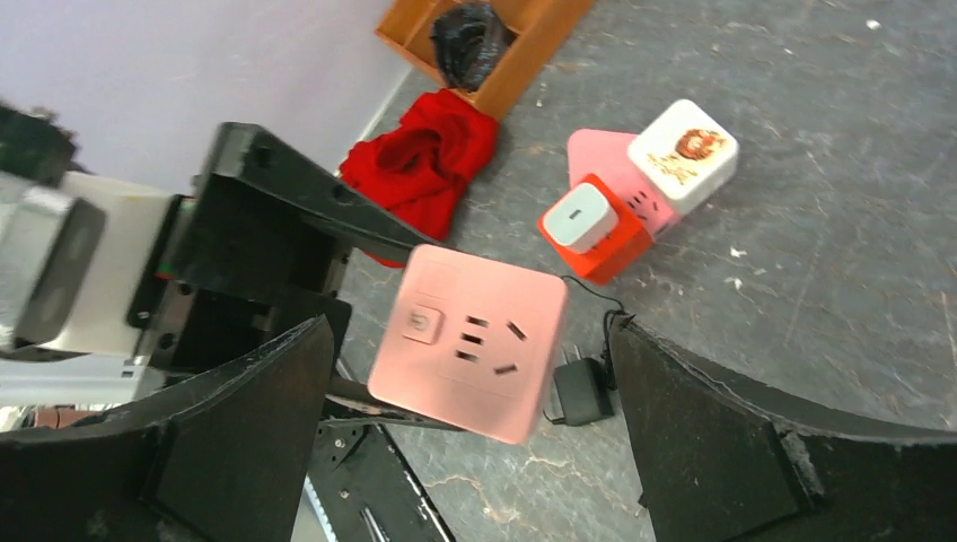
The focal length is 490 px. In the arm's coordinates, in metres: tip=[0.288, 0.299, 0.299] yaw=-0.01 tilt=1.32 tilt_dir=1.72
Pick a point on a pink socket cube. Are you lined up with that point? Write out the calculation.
Pink socket cube: pixel (463, 366)
Where the gripper would land if lowered vertically: (505, 341)
Offset right in the image ≈ -0.015 m
Offset up in the image ≈ -0.007 m
Image right, in the arm's axes = (cos(yaw), sin(yaw)) = (cos(-0.01), sin(-0.01)) = (1.000, -0.010)
Image up, in the arm's axes = (-sin(yaw), cos(yaw)) = (0.010, 1.000)
Move = offset right × image right + offset up × image up = -0.015 × (1.000, -0.010) + (-0.007) × (0.010, 1.000) = (-0.015, -0.007) m
Target = tip + move = (0.288, 0.299) + (-0.015, -0.007) = (0.273, 0.292) m
Length of the move = √((-0.015)² + (-0.007)²) = 0.017 m
Lined up (within 0.02 m)? 0.017 < 0.02, so yes
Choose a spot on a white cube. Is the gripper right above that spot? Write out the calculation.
White cube: pixel (683, 151)
Where the gripper would land if lowered vertically: (505, 341)
Offset right in the image ≈ 0.048 m
Offset up in the image ≈ 0.163 m
Image right, in the arm's axes = (cos(yaw), sin(yaw)) = (cos(-0.01), sin(-0.01)) = (1.000, -0.010)
Image up, in the arm's axes = (-sin(yaw), cos(yaw)) = (0.010, 1.000)
Move = offset right × image right + offset up × image up = 0.048 × (1.000, -0.010) + 0.163 × (0.010, 1.000) = (0.050, 0.163) m
Target = tip + move = (0.288, 0.299) + (0.050, 0.163) = (0.338, 0.462) m
Length of the move = √(0.050² + 0.163²) = 0.170 m
Lined up (within 0.02 m)? 0.170 ≥ 0.02, so no
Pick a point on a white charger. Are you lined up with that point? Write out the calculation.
White charger: pixel (579, 219)
Where the gripper would land if lowered vertically: (505, 341)
Offset right in the image ≈ -0.017 m, ignoring height (the point only appears right of the landing spot because of the viewpoint)
Offset up in the image ≈ 0.113 m
Image right, in the arm's axes = (cos(yaw), sin(yaw)) = (cos(-0.01), sin(-0.01)) = (1.000, -0.010)
Image up, in the arm's axes = (-sin(yaw), cos(yaw)) = (0.010, 1.000)
Move = offset right × image right + offset up × image up = -0.017 × (1.000, -0.010) + 0.113 × (0.010, 1.000) = (-0.016, 0.113) m
Target = tip + move = (0.288, 0.299) + (-0.016, 0.113) = (0.272, 0.412) m
Length of the move = √((-0.016)² + 0.113²) = 0.114 m
Lined up (within 0.02 m)? 0.114 ≥ 0.02, so no
